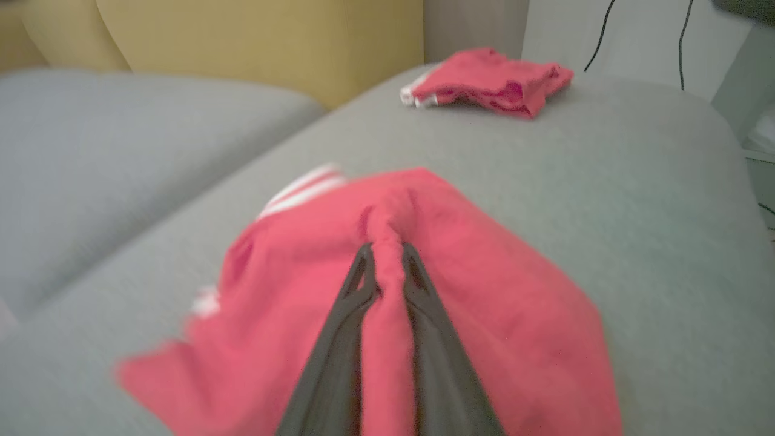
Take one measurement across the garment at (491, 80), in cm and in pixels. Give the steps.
Real span ≈ 16.8 cm
Endpoints: (423, 74), (561, 88)
Span in the image = √((561 − 423)² + (88 − 74)²) = 139 px
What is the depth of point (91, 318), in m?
0.183
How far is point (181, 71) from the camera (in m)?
0.892
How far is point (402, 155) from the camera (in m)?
0.287
